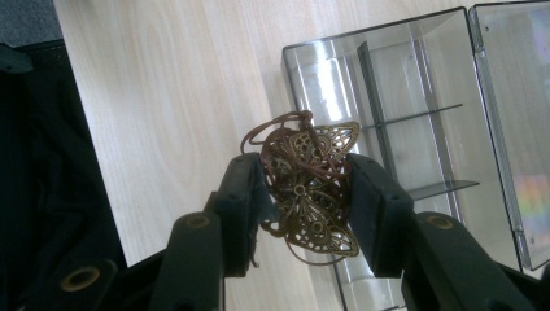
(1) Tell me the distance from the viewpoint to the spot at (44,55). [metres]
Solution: The camera sees the spot at (44,55) at a depth of 0.355 m.
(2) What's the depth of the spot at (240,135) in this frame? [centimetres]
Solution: In camera coordinates, the spot at (240,135) has a depth of 22.1 cm.
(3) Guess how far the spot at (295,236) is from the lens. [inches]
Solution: The spot at (295,236) sits 4.1 in from the camera.
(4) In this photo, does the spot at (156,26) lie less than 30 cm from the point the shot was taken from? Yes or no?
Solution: yes
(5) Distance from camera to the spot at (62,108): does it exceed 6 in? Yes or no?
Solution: yes
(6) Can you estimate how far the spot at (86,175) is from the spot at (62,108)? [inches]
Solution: The actual distance between the spot at (62,108) and the spot at (86,175) is close to 3.1 in.
